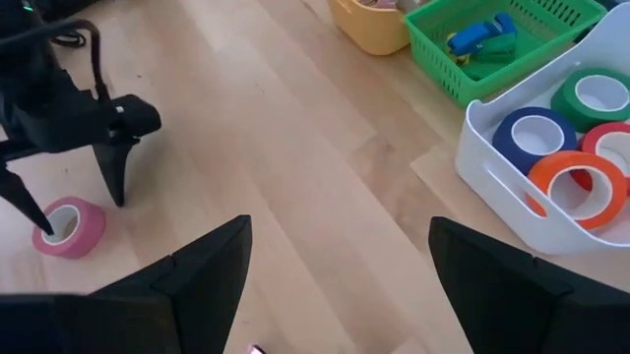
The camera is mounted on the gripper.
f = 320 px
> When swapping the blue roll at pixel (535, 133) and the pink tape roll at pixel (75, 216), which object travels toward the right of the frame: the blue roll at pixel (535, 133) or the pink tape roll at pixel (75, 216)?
the pink tape roll
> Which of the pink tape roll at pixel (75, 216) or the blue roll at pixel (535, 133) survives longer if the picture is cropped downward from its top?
the pink tape roll
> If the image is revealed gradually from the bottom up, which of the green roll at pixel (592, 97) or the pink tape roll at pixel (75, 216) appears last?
the green roll
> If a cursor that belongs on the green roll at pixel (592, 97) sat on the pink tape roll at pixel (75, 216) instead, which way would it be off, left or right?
left
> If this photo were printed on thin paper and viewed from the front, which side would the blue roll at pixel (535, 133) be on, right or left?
right
